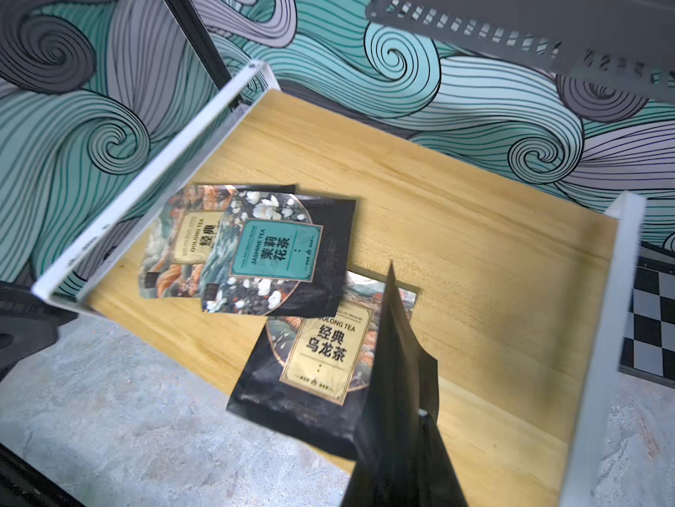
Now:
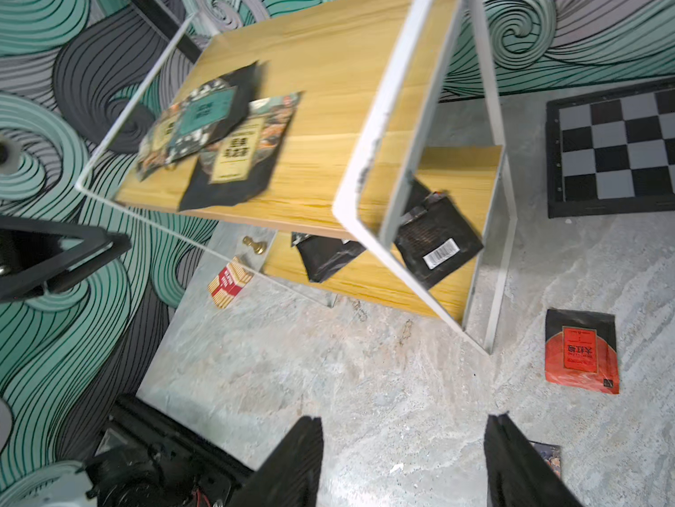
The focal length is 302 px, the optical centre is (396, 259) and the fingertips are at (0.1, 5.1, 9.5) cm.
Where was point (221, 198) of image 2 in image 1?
[303, 421]
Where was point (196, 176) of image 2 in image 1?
[260, 356]
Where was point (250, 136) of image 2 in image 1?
[348, 333]
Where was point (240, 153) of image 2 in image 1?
[333, 354]
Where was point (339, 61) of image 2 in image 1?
[465, 269]
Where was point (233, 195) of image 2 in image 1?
[324, 426]
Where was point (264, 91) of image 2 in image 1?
[358, 249]
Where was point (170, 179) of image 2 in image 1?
[203, 324]
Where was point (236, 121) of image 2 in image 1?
[328, 297]
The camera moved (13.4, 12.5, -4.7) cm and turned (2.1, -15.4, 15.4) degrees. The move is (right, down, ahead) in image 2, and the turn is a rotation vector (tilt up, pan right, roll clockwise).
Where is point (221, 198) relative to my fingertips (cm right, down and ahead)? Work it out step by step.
In image 1: (303, 421)
Lens distortion: small
Without the rotation = (303, 421) rotated by (-2.1, 15.4, -15.4) degrees = (432, 439)
Shift in y = 439 − 198 = 241 px
Pixels from centre = 439 − 259 = 180 px
Depth = (focal length × move down − pixels from centre × move ahead) / shift = (302 × 12.5 − 180 × (-4.7)) / 241 = (3775 − (-846)) / 241 = 4621 / 241 = 19.2 cm
Right of the camera ≈ -11.2 cm
Down from the camera ≈ -3.6 cm
Offset = (right, down, depth) − fingertips = (-11.2, -3.6, 19.2) − (0.1, 5.1, 9.5) = (-11.3, -8.7, 9.7) cm
Would closing now pinch that exact spot? no
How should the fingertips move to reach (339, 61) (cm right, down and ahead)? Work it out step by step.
In image 1: (465, 269)
Lens distortion: small
Without the rotation = (465, 269) rotated by (-2.1, 15.4, -15.4) degrees = (559, 249)
Shift in x = 559 − 339 = 220 px
Pixels from centre = 559 − 396 = 163 px
Depth = (focal length × move right − pixels from centre × move ahead) / shift = (302 × 13.4 − 163 × (-4.7)) / 220 = (4046.8 − (-766.1)) / 220 = 4812.9 / 220 = 21.9 cm
Right of the camera ≈ -4.2 cm
Down from the camera ≈ -13.4 cm
Offset = (right, down, depth) − fingertips = (-4.2, -13.4, 21.9) − (0.1, 5.1, 9.5) = (-4.3, -18.5, 12.4) cm
Would closing now pinch that exact spot? no
